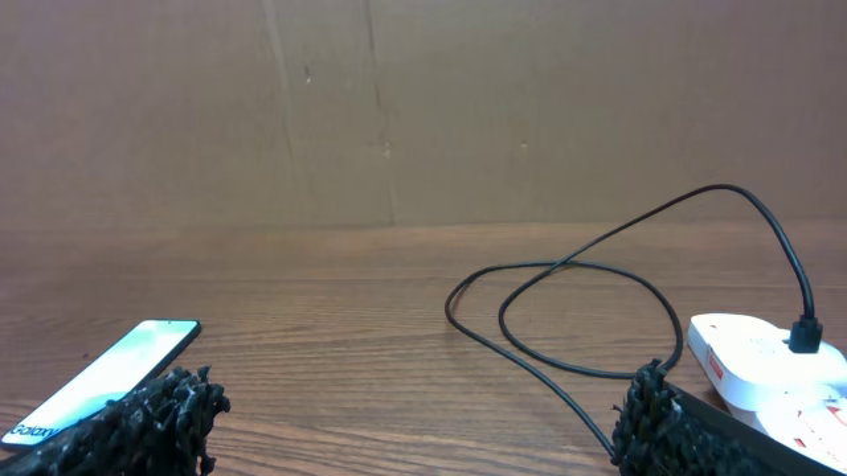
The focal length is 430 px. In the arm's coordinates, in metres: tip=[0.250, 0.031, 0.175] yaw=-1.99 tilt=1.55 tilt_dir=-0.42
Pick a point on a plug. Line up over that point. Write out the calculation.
Plug: at (807, 331)
Going straight down, the gripper lands: below the picture
Offset right in the picture ≈ 0.222 m
Offset up in the picture ≈ 0.137 m
Picture right, in the arm's axes = (cos(yaw), sin(yaw)) = (cos(-1.99), sin(-1.99)) = (-0.407, -0.913)
Picture up, in the arm's axes = (-sin(yaw), cos(yaw)) = (0.913, -0.407)
Move = offset right * picture right + offset up * picture up = 0.222 * (-0.407, -0.913) + 0.137 * (0.913, -0.407) = (0.035, -0.258) m
Goal = tip + move = (0.250, 0.031) + (0.035, -0.258) = (0.285, -0.227) m
Distance to move = sqrt(0.035^2 + (-0.258)^2) = 0.260 m
Lined up before moving (within 0.02 m)? 0.260 >= 0.02, so no
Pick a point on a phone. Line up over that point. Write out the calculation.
Phone: at (139, 356)
Going straight down, the gripper lands: below the picture
Offset right in the picture ≈ -0.290 m
Offset up in the picture ≈ 0.246 m
Picture right, in the arm's axes = (cos(yaw), sin(yaw)) = (cos(-1.99), sin(-1.99)) = (-0.407, -0.913)
Picture up, in the arm's axes = (-sin(yaw), cos(yaw)) = (0.913, -0.407)
Move = offset right * picture right + offset up * picture up = -0.290 * (-0.407, -0.913) + 0.246 * (0.913, -0.407) = (0.343, 0.165) m
Goal = tip + move = (0.250, 0.031) + (0.343, 0.165) = (0.593, 0.196) m
Distance to move = sqrt(0.343^2 + 0.165^2) = 0.381 m
Lined up before moving (within 0.02 m)? 0.381 >= 0.02, so no
